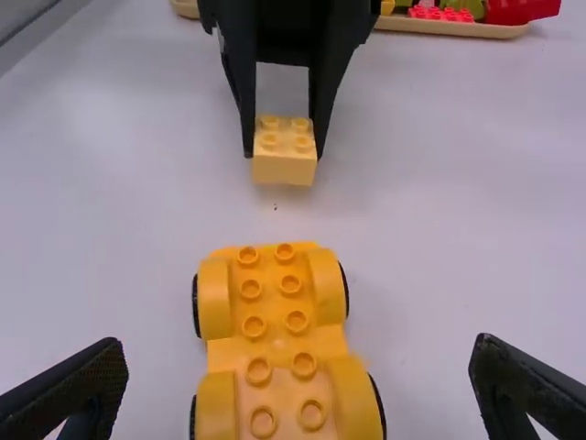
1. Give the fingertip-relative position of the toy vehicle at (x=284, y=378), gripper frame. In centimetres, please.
0.4 cm to the left / 2.8 cm down / 1.7 cm forward
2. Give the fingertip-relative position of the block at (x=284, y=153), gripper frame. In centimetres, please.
0.6 cm to the left / 2.6 cm up / 10.6 cm forward
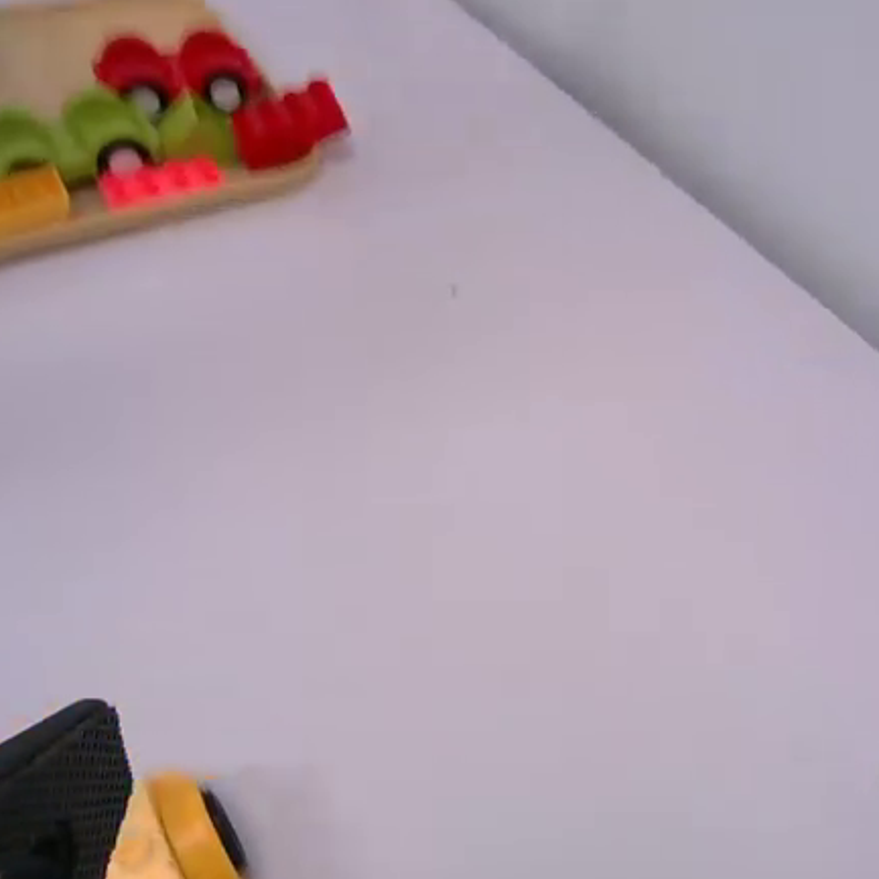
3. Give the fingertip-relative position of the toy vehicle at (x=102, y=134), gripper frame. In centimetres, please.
21.7 cm to the left / 3.9 cm up / 38.6 cm forward
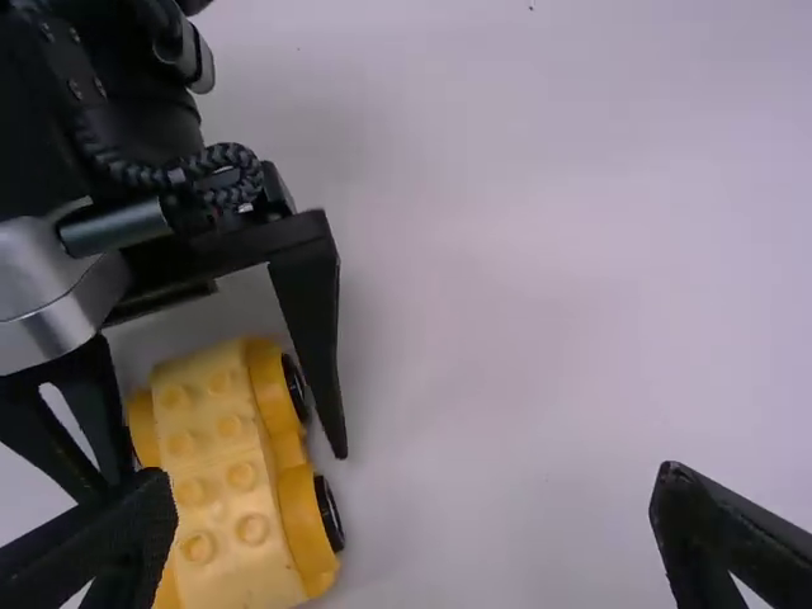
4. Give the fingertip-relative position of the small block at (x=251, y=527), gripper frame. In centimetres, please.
4.7 cm to the left / 5.0 cm down / 3.4 cm forward
